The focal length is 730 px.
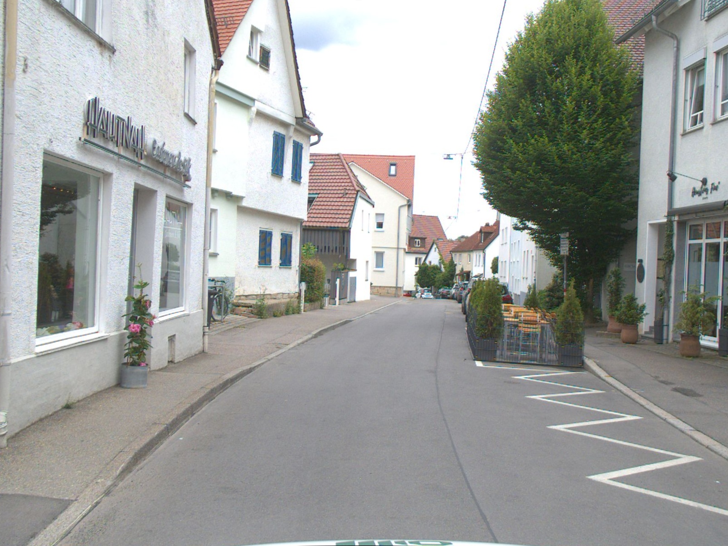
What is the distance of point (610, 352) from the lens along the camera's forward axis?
49.6ft

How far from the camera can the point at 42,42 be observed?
6.18m

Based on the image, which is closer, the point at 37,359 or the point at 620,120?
the point at 37,359

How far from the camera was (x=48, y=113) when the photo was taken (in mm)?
6355

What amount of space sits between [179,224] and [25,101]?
5.82 meters

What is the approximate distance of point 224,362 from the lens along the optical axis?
11938 millimetres

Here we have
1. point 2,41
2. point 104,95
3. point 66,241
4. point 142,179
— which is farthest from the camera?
point 66,241

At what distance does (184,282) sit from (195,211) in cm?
110

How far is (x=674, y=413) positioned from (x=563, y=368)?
4.66m

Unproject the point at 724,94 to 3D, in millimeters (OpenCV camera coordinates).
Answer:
(7853, -3719, 16101)

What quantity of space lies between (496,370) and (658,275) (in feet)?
28.9

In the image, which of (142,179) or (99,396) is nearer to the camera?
(99,396)

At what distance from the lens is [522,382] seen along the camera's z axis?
37.0 feet

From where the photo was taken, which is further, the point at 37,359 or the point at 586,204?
the point at 586,204

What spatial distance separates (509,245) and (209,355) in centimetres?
5022

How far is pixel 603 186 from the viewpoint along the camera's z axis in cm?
2053

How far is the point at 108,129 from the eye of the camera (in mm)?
7544

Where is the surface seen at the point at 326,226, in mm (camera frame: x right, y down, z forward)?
(-1974, -2353, 39091)

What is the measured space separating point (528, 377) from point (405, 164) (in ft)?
181

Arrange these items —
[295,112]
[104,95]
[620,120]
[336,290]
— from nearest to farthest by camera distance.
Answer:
1. [104,95]
2. [620,120]
3. [295,112]
4. [336,290]

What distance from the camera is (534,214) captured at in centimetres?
2184

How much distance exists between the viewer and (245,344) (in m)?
15.0

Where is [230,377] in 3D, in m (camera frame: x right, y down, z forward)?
(-1.80, 1.35, 9.89)
